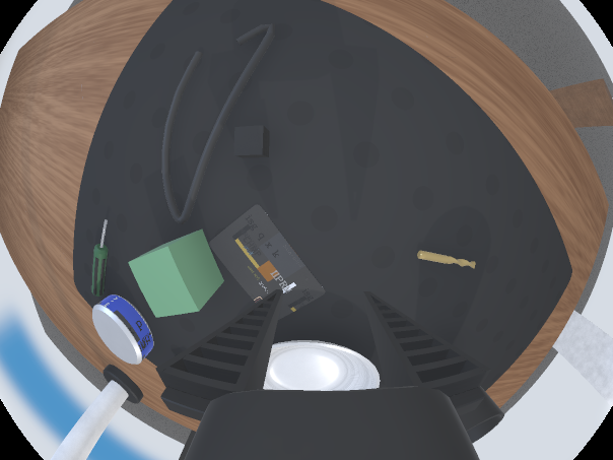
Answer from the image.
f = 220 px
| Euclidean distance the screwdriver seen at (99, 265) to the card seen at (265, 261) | 0.193 m |
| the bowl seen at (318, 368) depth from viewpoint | 0.184 m |
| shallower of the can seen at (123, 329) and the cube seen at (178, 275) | the cube |
